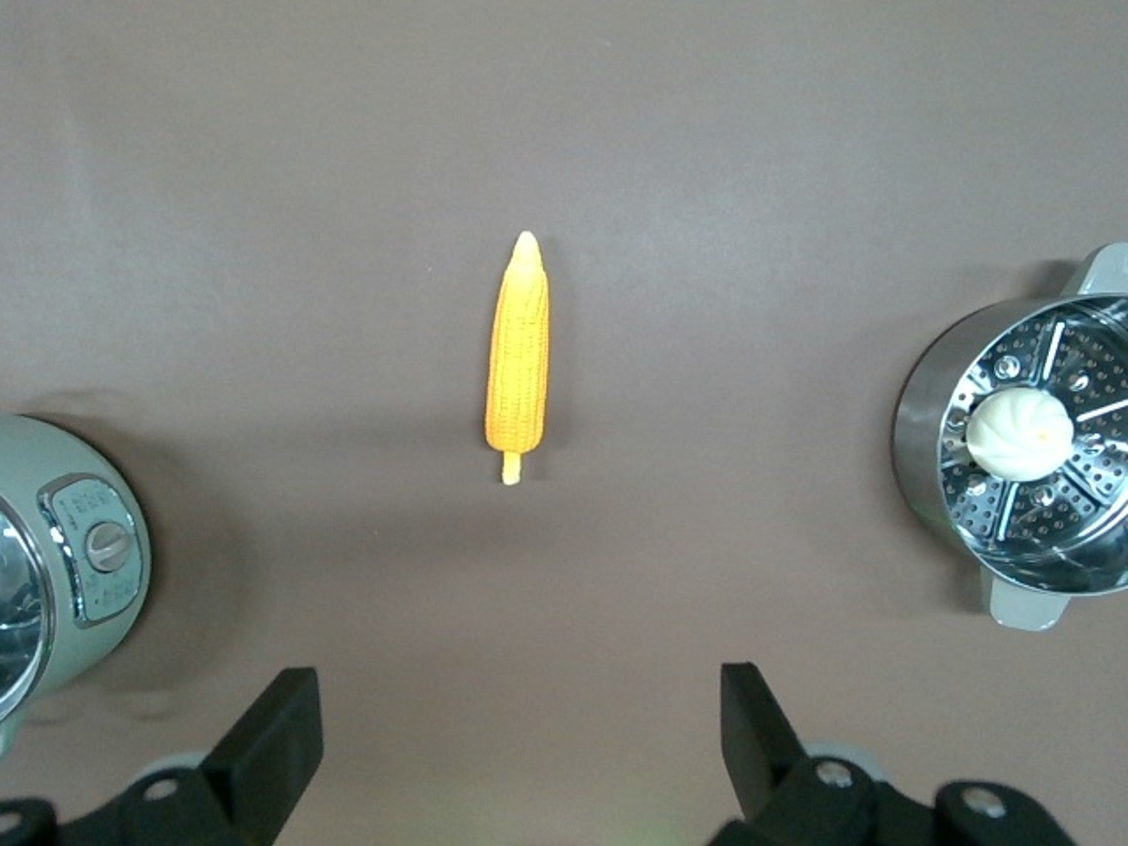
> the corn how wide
about 2 inches
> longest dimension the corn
about 8 inches
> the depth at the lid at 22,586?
about 20 inches
